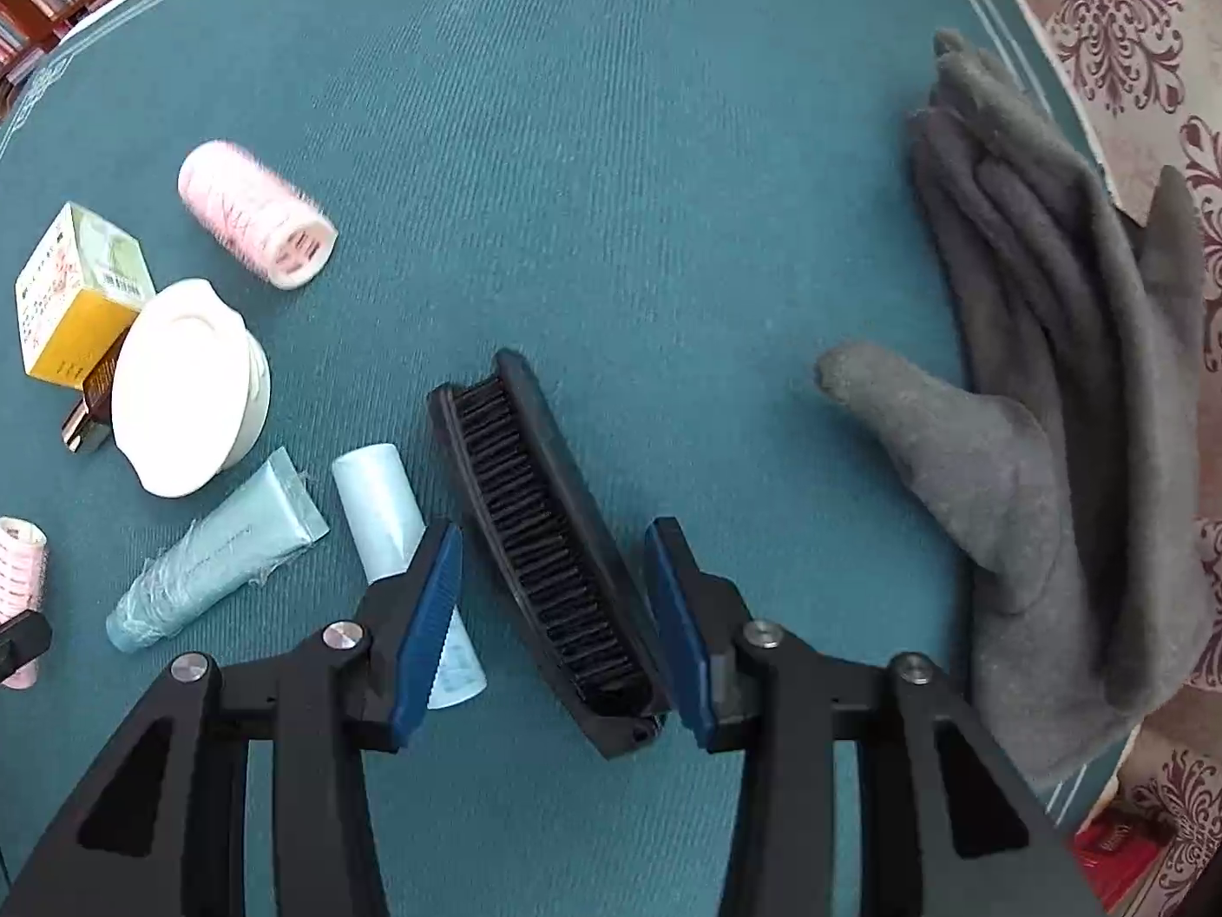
- From this vantage point, how far off is the black comb at x=540, y=543?
- 11.7cm, roughly.
- Measure the width of the black comb at x=540, y=543 from the image.
- 2.7cm, roughly.
